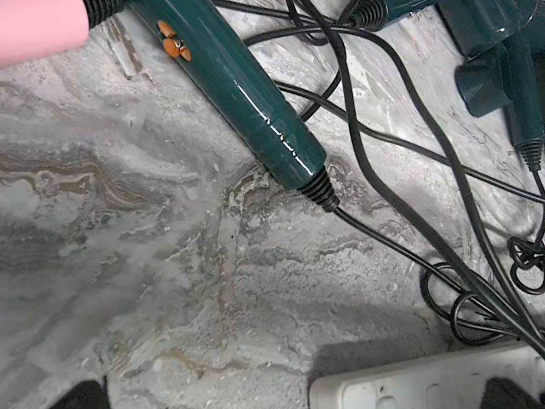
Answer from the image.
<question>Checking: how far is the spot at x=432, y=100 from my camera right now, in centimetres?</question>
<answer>I'd say 37.1 cm.</answer>
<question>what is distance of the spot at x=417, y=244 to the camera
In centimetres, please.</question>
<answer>I'd say 30.3 cm.</answer>
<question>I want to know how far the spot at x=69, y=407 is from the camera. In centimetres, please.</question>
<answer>About 8.8 cm.</answer>
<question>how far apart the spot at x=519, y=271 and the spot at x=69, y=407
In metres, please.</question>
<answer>That's roughly 0.393 m.</answer>
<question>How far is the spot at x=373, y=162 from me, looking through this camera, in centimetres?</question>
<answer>Roughly 30.2 cm from the viewpoint.</answer>
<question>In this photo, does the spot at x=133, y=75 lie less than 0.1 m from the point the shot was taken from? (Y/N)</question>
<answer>N.</answer>
